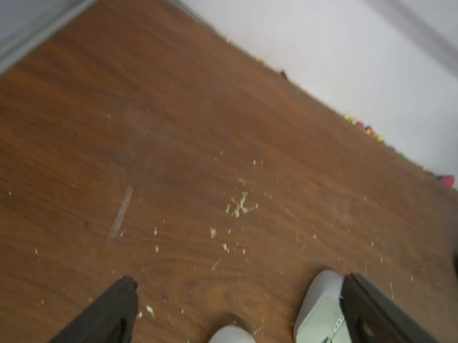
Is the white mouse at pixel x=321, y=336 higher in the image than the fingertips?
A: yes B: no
B
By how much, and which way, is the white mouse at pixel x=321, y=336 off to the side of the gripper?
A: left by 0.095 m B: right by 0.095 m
B
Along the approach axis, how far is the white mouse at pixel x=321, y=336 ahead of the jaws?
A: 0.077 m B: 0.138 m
A
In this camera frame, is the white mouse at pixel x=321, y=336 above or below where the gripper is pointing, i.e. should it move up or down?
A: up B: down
B
